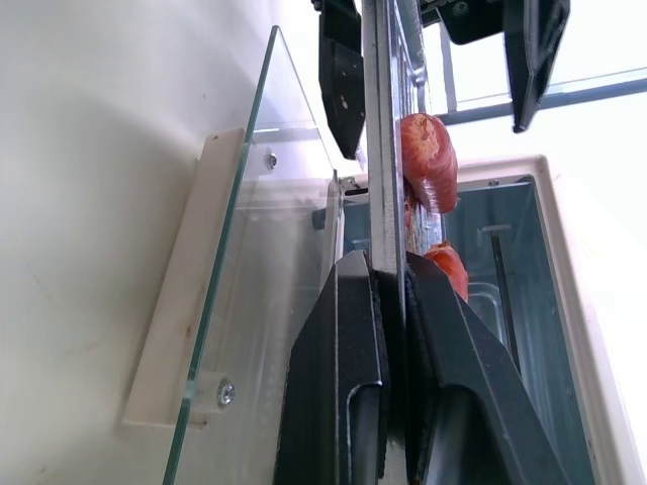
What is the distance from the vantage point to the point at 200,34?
23.9 centimetres

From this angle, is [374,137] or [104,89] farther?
[104,89]

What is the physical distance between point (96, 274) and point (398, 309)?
0.406 feet

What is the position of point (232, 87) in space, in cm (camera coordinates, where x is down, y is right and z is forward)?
(-10.5, -5.9, 26.9)

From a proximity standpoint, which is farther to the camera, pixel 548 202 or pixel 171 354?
pixel 548 202

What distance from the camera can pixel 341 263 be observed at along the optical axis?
8.0 centimetres

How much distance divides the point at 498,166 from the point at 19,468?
30.6cm

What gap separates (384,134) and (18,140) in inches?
4.58

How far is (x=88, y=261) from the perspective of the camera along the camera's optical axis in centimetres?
14.5

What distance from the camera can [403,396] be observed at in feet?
0.217

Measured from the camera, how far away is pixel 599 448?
186 millimetres

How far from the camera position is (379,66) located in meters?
0.091

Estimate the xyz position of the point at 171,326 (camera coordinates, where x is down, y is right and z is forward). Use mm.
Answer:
(36, -63, 170)

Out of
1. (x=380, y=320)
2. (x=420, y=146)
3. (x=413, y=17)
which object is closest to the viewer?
(x=380, y=320)

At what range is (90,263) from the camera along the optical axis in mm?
146

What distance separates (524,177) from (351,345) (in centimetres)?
26.6

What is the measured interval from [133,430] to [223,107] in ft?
0.621

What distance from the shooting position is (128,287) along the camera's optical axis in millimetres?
162

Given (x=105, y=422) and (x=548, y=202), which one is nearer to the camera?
(x=105, y=422)

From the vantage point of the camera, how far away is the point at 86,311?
14.1cm

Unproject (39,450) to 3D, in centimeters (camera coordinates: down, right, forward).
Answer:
(6.3, -8.4, 11.9)

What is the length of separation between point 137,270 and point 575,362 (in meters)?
0.222

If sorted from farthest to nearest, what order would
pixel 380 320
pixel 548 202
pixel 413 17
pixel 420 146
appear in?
1. pixel 548 202
2. pixel 413 17
3. pixel 420 146
4. pixel 380 320
